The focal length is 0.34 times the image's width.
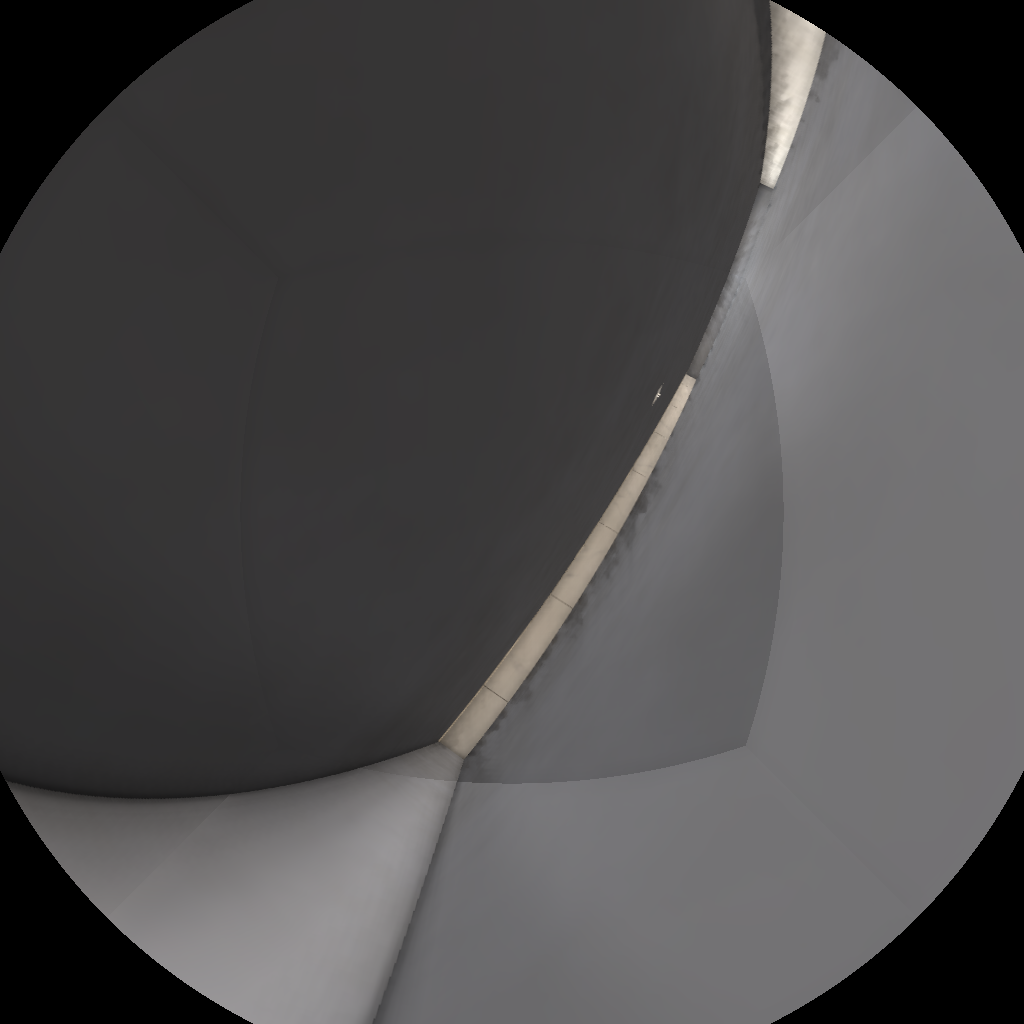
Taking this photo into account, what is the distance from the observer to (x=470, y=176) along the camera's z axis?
0.072m

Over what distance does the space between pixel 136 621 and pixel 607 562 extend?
1283mm

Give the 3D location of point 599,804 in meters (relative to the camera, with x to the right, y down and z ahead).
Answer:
(0.032, 0.106, 0.091)

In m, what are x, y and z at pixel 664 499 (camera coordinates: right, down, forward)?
(0.263, -0.022, 0.556)

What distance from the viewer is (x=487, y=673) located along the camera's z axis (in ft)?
3.956

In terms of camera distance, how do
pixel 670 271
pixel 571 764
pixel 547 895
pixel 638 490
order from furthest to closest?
pixel 638 490 > pixel 670 271 > pixel 571 764 > pixel 547 895

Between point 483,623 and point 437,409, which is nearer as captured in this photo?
point 437,409

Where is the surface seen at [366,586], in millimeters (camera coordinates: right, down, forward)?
(-74, 38, 162)

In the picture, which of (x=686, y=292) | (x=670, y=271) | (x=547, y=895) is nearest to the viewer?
(x=547, y=895)

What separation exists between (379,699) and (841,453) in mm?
359

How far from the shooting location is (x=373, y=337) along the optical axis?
0.089 meters

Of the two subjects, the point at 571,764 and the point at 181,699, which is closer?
the point at 181,699

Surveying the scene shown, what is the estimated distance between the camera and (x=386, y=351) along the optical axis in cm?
9.6

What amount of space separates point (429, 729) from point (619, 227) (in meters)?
0.963

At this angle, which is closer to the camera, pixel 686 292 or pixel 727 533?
pixel 727 533

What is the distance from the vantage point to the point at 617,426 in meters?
0.618

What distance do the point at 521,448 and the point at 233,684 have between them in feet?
0.746

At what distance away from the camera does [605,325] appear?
25.6cm

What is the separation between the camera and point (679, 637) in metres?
0.140

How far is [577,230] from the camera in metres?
0.137

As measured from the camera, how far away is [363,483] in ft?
0.402

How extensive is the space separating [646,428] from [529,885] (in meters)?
1.638

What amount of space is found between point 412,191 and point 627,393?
1.717 feet
